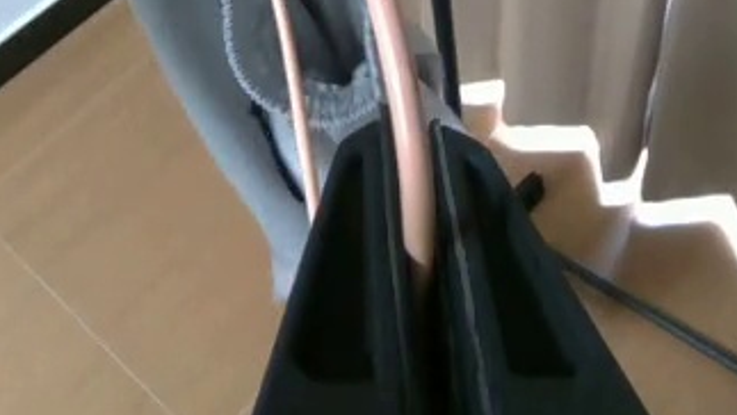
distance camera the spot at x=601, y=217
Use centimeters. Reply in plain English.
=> The spot at x=601, y=217 is at a depth of 115.5 cm.
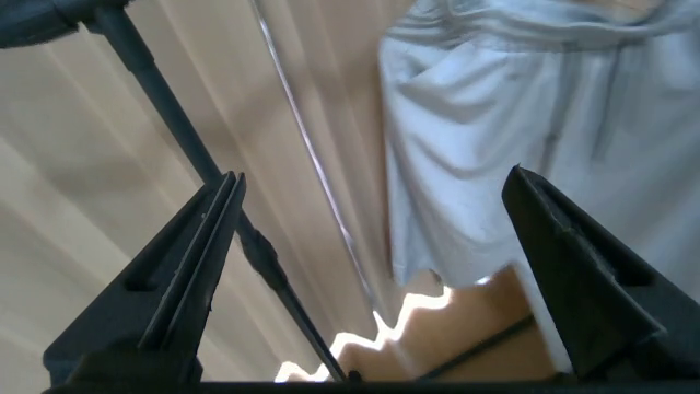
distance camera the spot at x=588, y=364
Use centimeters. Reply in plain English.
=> The spot at x=588, y=364 is at a depth of 10.6 cm.
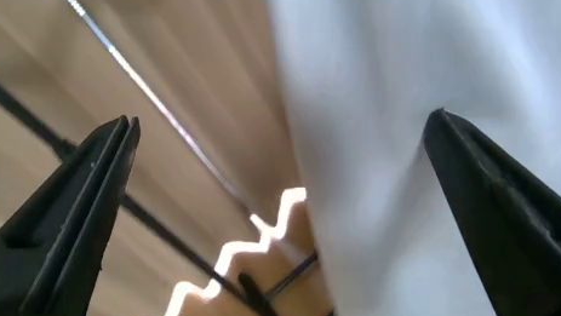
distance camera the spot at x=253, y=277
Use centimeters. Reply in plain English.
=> The spot at x=253, y=277 is at a depth of 120.4 cm.
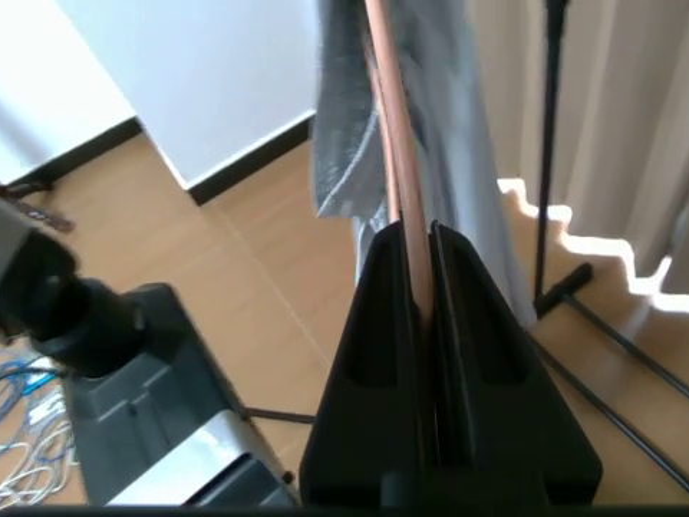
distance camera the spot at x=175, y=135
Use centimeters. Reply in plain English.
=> The spot at x=175, y=135 is at a depth of 173.2 cm.
